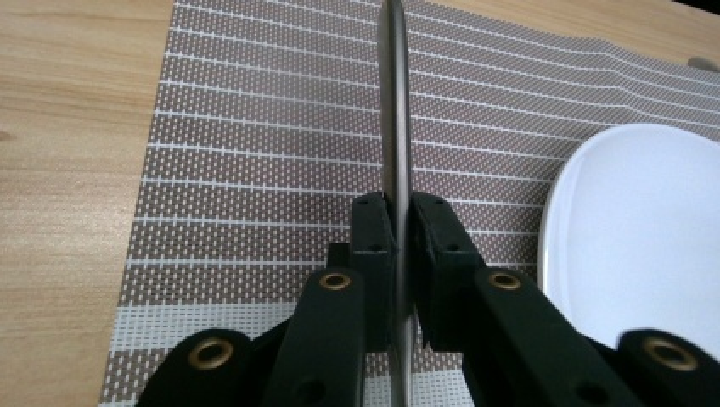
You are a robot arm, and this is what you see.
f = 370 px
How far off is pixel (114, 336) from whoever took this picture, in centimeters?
About 9.5 cm.
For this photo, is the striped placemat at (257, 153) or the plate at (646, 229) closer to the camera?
Closer: the striped placemat
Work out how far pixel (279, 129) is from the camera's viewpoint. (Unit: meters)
About 0.135 m.
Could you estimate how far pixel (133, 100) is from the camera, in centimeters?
Maybe 12.2 cm.
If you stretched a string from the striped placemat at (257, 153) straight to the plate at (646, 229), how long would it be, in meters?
It comes to 0.173 m.
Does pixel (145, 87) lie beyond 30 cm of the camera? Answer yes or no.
No.
